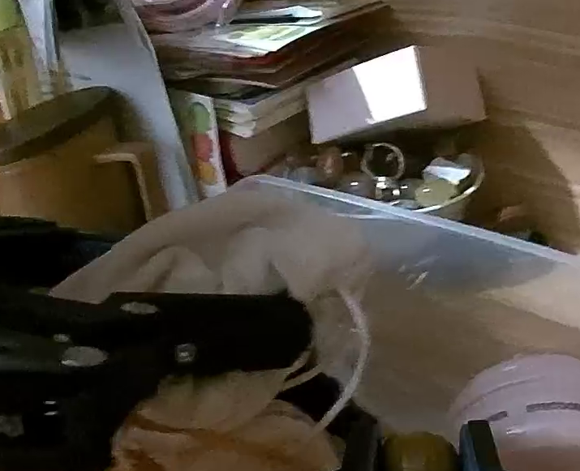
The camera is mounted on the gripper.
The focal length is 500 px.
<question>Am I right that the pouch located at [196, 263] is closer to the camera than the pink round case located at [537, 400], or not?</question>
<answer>no</answer>
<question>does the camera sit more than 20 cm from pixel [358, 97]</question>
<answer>yes</answer>
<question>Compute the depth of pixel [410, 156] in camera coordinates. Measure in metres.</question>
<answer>Roughly 0.25 m.</answer>
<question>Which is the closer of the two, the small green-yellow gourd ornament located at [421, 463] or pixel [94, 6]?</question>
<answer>The small green-yellow gourd ornament located at [421, 463], by the look of it.</answer>
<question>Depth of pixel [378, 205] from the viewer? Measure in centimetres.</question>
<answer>Pixel [378, 205] sits about 20 cm away.</answer>
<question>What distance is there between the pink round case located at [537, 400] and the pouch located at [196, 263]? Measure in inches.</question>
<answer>I'd say 4 in.</answer>
